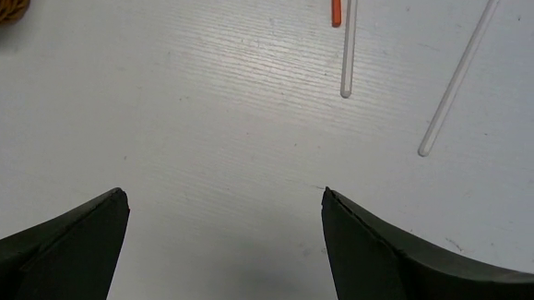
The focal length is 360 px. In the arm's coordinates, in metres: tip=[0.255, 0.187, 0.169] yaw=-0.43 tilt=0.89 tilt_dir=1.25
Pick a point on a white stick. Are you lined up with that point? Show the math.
White stick: at (467, 57)
Spot straight below the gripper: (258, 176)
Offset right in the image: about 0.163 m
Offset up in the image: about 0.095 m
Image right, in the arm's axes = (cos(yaw), sin(yaw)) = (cos(-0.43), sin(-0.43)) = (0.909, -0.417)
Image up, in the arm's axes = (-sin(yaw), cos(yaw)) = (0.417, 0.909)
Move = offset right * image right + offset up * image up = 0.163 * (0.909, -0.417) + 0.095 * (0.417, 0.909) = (0.188, 0.018) m
Target = tip + move = (0.255, 0.187) + (0.188, 0.018) = (0.443, 0.205) m
Distance to move = sqrt(0.188^2 + 0.018^2) = 0.189 m
Lined up (within 0.02 m)? 0.189 >= 0.02, so no
